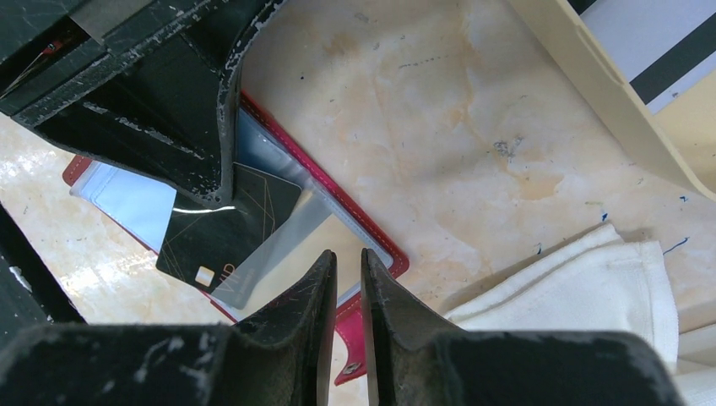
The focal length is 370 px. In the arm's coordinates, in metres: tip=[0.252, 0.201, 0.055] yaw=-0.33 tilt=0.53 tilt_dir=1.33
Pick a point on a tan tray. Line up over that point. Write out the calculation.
Tan tray: at (667, 150)
Spot straight below the gripper: (352, 225)
Error right in the picture ≈ 0.110 m
Error up in the picture ≈ 0.047 m
Picture right, in the arm's axes = (cos(yaw), sin(yaw)) = (cos(-0.33), sin(-0.33)) = (0.946, -0.324)
Picture up, in the arm's axes = (-sin(yaw), cos(yaw)) = (0.324, 0.946)
Move = error right · picture right + error up · picture up = 0.110 · (0.946, -0.324) + 0.047 · (0.324, 0.946) = (0.119, 0.009) m
Target = tip + move = (0.252, 0.201) + (0.119, 0.009) = (0.371, 0.210) m
Distance to move = √(0.119² + 0.009²) = 0.119 m
Lined up to begin with (within 0.02 m)? 0.119 ≥ 0.02, so no
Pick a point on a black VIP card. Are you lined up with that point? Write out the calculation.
Black VIP card: at (212, 238)
Spot straight below the gripper: (352, 225)
Error right in the picture ≈ -0.074 m
Error up in the picture ≈ -0.012 m
Picture right, in the arm's axes = (cos(yaw), sin(yaw)) = (cos(-0.33), sin(-0.33)) = (0.946, -0.324)
Picture up, in the arm's axes = (-sin(yaw), cos(yaw)) = (0.324, 0.946)
Move = error right · picture right + error up · picture up = -0.074 · (0.946, -0.324) + (-0.012) · (0.324, 0.946) = (-0.074, 0.013) m
Target = tip + move = (0.252, 0.201) + (-0.074, 0.013) = (0.178, 0.214) m
Distance to move = √((-0.074)² + 0.013²) = 0.075 m
Lined up (within 0.02 m)? 0.075 ≥ 0.02, so no
